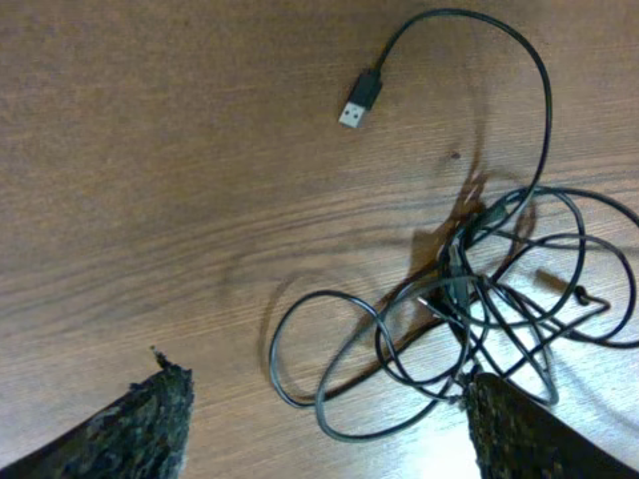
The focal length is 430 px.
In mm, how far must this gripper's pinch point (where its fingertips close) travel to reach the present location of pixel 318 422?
196

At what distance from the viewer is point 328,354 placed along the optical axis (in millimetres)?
269

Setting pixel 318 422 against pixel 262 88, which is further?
pixel 318 422

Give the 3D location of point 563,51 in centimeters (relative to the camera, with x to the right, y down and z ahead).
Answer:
(16.8, -13.0, 28.8)

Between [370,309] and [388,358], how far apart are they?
0.037 m

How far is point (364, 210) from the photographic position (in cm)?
26.3

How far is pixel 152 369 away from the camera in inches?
9.53

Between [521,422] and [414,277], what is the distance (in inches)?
8.15

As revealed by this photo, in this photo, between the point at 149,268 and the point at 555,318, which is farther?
the point at 555,318

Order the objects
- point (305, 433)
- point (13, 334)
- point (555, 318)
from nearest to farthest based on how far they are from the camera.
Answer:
point (13, 334) → point (305, 433) → point (555, 318)

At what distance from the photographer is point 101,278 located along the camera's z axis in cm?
22.9

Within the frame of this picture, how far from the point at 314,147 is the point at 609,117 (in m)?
0.225

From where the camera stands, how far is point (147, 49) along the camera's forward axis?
222 millimetres

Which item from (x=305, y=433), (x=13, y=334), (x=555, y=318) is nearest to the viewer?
(x=13, y=334)

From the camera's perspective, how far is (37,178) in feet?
0.709

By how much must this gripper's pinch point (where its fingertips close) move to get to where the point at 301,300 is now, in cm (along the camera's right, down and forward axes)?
(-1.4, 0.2, 16.4)

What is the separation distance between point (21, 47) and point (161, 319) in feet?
0.487

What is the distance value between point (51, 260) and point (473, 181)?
0.248m

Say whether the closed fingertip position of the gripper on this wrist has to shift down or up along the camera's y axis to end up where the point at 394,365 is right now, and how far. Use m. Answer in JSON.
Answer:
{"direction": "down", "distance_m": 0.049}

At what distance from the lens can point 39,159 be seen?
0.215 m

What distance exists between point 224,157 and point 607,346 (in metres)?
0.326

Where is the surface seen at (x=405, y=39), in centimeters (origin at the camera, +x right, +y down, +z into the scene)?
(5.2, -12.0, 25.7)

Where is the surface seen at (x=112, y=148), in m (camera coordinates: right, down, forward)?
(-0.105, -0.046, 0.223)

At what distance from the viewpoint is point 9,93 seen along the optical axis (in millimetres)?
209

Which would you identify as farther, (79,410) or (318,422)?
(318,422)

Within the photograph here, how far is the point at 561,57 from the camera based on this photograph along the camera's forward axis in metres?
0.288

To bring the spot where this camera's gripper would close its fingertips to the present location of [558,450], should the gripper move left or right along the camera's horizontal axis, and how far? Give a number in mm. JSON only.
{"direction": "right", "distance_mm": 32}
